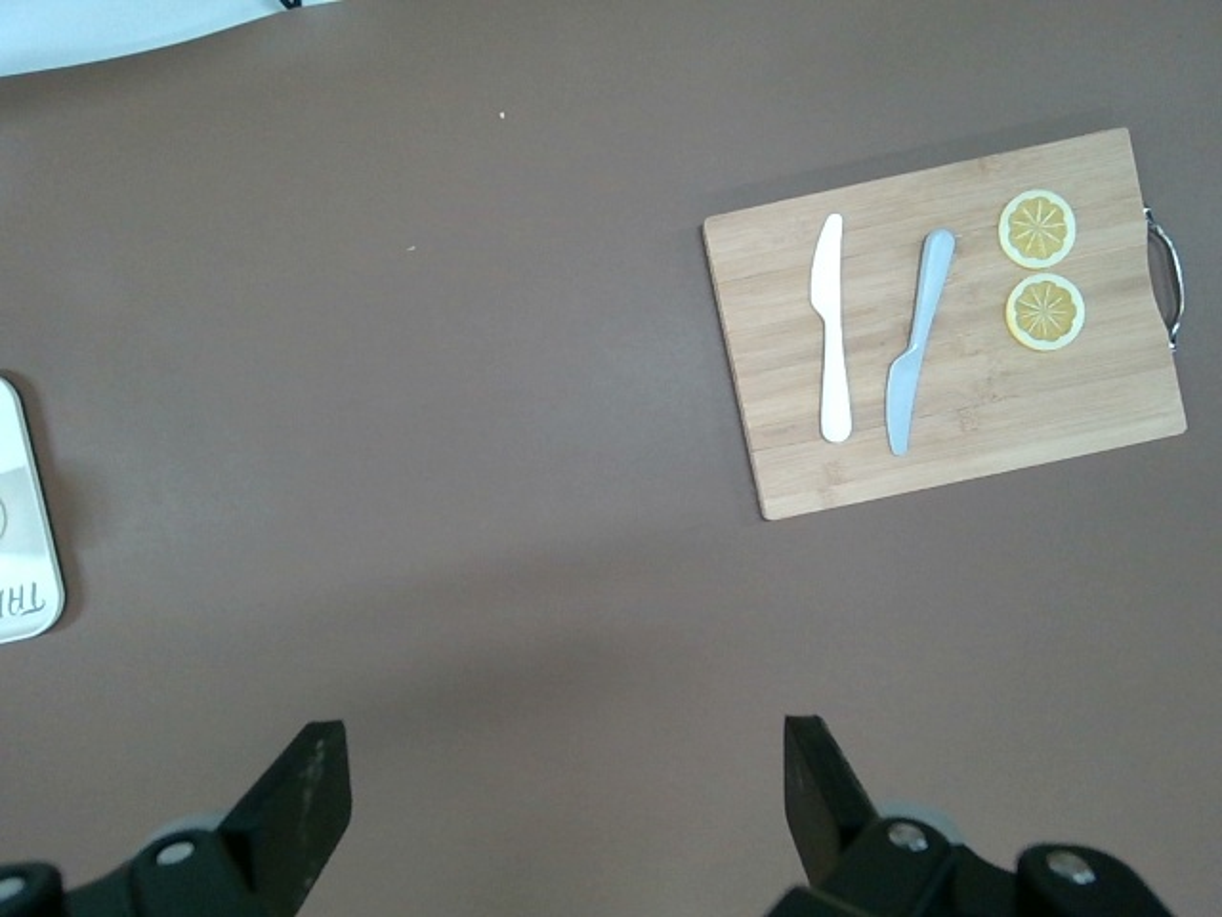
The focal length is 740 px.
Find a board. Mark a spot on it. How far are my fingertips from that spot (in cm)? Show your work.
Where the fingertips would meet: at (567, 730), depth ≈ 16.4 cm
Board: at (953, 325), depth ≈ 56.5 cm
Ahead = object depth - fingertip depth = 56.5 - 16.4 = 40.1 cm
Right of the fingertips ≈ 27.1 cm
Down from the fingertips ≈ -16.4 cm
Distance = sqrt(ahead^2 + right^2 + down^2) = sqrt(40.1^2 + 27.1^2 + (-16.4)^2) = 51.1 cm
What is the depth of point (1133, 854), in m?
0.580
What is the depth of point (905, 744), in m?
0.583
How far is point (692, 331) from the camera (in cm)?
58.2
